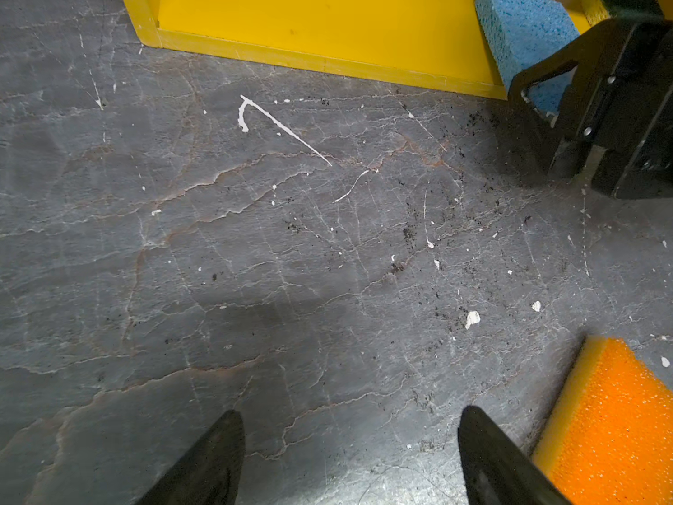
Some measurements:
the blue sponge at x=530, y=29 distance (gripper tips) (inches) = 11.4
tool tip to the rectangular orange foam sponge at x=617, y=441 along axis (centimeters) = 4.5
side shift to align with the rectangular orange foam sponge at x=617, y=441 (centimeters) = 14.8 right
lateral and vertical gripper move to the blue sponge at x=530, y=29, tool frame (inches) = 5.5 right / 5.1 up
